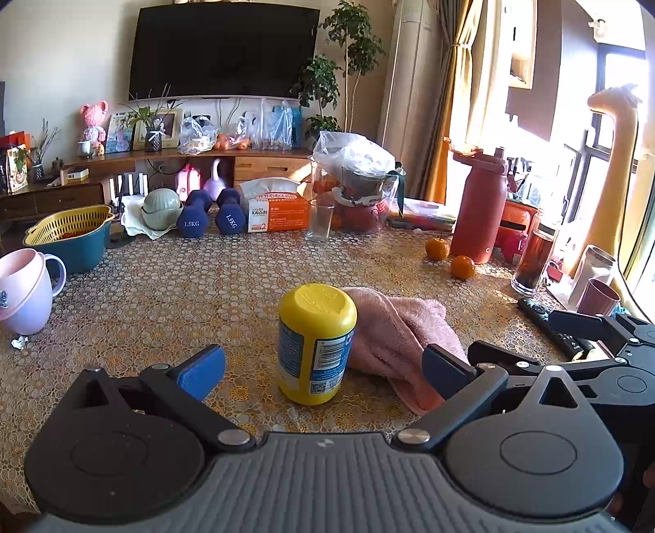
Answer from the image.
lens-to-folded pink towel distance: 27.2 centimetres
depth at the yellow container seen at x=316, y=342: 22.7 centimetres
tissue box position in the image: x=276, y=207
true distance point x=251, y=116 to point x=376, y=25: 101.7 centimetres
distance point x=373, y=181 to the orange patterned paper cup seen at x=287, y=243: no orange patterned paper cup in this image
